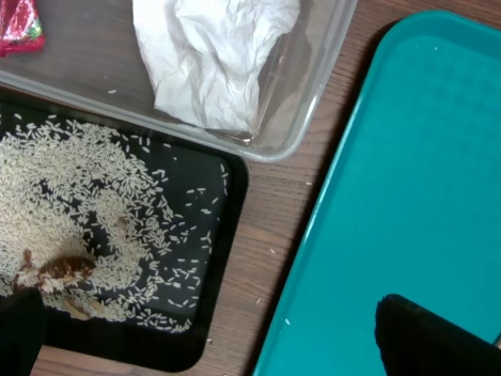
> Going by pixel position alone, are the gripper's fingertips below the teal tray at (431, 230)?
yes
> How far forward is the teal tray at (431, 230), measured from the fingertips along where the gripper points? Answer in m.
0.190 metres
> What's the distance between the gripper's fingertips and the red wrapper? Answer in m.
0.272 metres
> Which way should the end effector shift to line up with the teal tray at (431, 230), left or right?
right
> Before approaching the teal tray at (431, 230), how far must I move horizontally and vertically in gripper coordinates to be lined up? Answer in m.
right by 0.197 metres, then down by 0.101 metres
